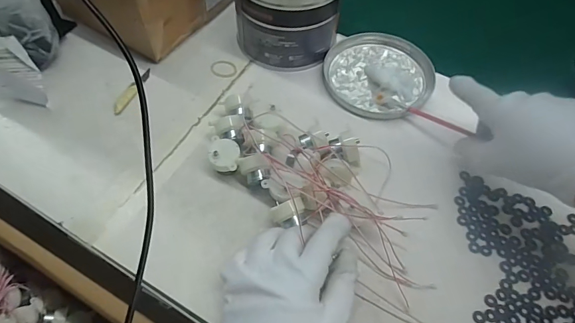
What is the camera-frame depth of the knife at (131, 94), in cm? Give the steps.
Edge pixels: (150, 69), (114, 113)
Real size across the view ~ 6.8 cm
Apparent size = sqrt((150 - 114)**2 + (113 - 69)**2) = 57 px
Focal length ~ 390 px
Distance from the camera = focal length * real size / apparent size = 390 * 6.8 / 57 = 46.5 cm
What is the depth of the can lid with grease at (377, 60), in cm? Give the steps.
Edge pixels: (322, 76), (435, 76)
Real size across the view ~ 13.9 cm
Apparent size = 435 - 322 = 113 px
Distance from the camera = focal length * real size / apparent size = 390 * 13.9 / 113 = 48.0 cm
